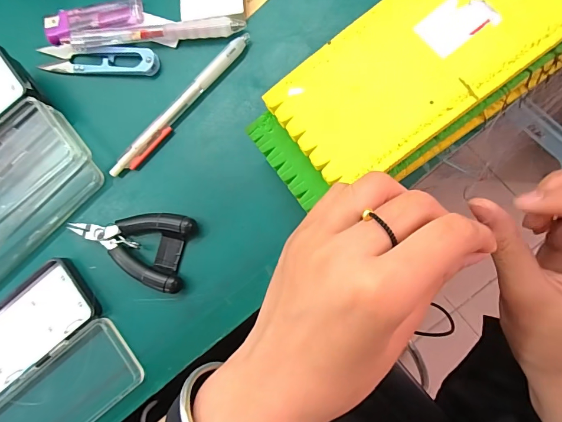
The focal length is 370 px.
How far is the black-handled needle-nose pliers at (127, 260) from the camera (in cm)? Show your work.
Opposite edges: (67, 225), (181, 256)
Physical span parallel to the image plane ~ 8.6 cm
Apparent span = sqrt((181 - 67)**2 + (256 - 225)**2) = 118 px
Depth = focal length * physical span / apparent span = 370 * 8.6 / 118 = 27.0 cm
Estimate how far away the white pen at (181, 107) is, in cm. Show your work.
Opposite edges: (247, 33), (113, 177)
Physical span parallel to the image plane ~ 14.6 cm
Apparent span = sqrt((247 - 113)**2 + (177 - 33)**2) = 197 px
Depth = focal length * physical span / apparent span = 370 * 14.6 / 197 = 27.4 cm
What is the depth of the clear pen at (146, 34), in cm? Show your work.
Opposite edges: (70, 43), (245, 24)
Physical span parallel to the image plane ~ 13.3 cm
Apparent span = sqrt((245 - 70)**2 + (43 - 24)**2) = 176 px
Depth = focal length * physical span / apparent span = 370 * 13.3 / 176 = 28.0 cm
